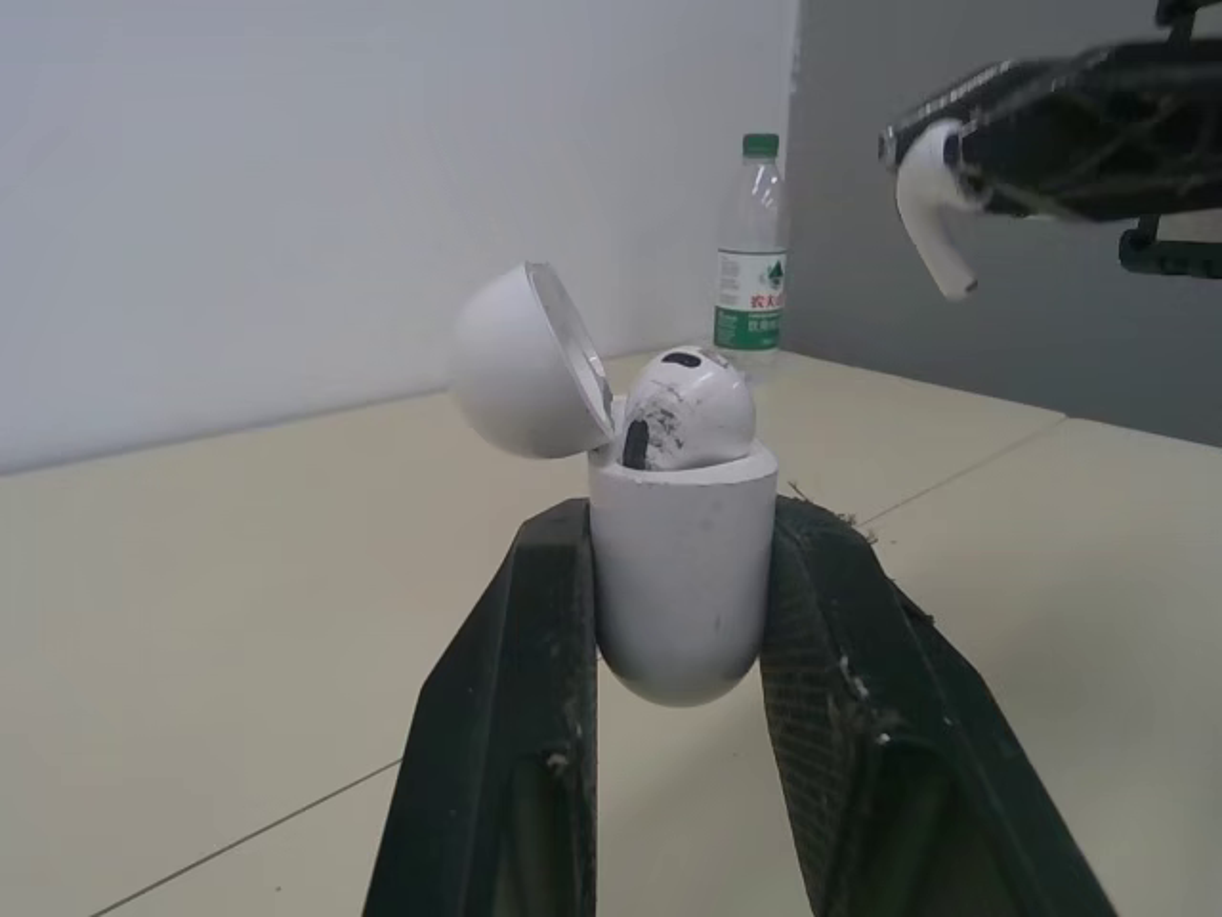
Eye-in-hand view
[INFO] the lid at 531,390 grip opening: 0.015 m.
